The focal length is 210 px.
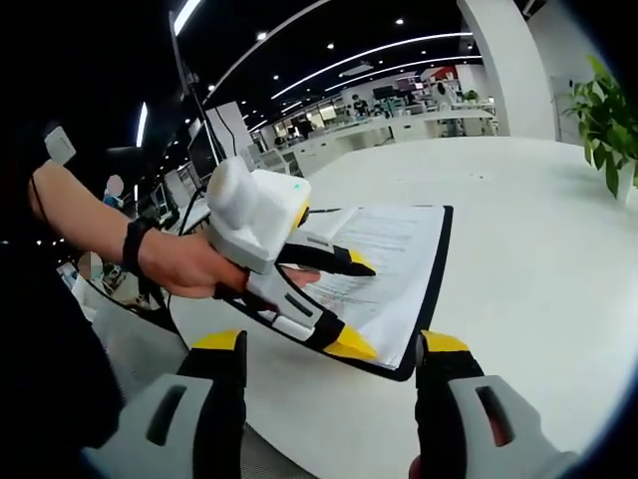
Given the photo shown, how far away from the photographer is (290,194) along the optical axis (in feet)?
0.475

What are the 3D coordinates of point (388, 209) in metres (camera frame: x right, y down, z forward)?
(0.121, -0.071, 0.404)

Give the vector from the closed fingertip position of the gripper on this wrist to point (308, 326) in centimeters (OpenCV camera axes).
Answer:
(-1.9, 0.3, 3.2)

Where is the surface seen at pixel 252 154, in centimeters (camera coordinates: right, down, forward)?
(-137.5, -166.9, 347.3)

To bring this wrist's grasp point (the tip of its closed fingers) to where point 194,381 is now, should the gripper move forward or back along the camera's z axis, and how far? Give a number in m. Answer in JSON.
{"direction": "back", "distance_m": 0.072}

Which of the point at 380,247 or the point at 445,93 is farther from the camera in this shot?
the point at 445,93

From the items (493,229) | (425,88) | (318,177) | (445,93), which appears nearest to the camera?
(493,229)

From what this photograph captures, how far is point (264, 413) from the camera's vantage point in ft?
0.527

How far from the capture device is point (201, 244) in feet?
0.517

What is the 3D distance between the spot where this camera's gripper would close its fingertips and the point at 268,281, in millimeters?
71

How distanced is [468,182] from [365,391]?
473 mm

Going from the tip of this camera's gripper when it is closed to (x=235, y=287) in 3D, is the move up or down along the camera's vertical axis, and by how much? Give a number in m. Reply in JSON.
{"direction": "up", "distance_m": 0.025}

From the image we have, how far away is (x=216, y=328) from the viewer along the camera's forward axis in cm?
29.9

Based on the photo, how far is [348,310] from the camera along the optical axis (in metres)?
0.233

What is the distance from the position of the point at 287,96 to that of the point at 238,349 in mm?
6204

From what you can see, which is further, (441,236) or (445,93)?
(445,93)

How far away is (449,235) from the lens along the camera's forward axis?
285 millimetres

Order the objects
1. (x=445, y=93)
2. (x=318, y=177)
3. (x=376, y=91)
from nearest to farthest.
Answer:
(x=318, y=177) < (x=445, y=93) < (x=376, y=91)

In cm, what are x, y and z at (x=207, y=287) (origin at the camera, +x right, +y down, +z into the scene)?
(-11.5, 4.2, 17.7)

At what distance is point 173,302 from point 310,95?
6064 mm

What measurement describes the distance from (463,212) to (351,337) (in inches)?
11.79

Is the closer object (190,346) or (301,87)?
(190,346)

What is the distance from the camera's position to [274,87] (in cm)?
421.4

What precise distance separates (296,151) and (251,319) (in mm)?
2970

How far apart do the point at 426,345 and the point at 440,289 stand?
161mm

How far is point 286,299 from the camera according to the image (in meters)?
0.164

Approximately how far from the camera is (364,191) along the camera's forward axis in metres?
0.552
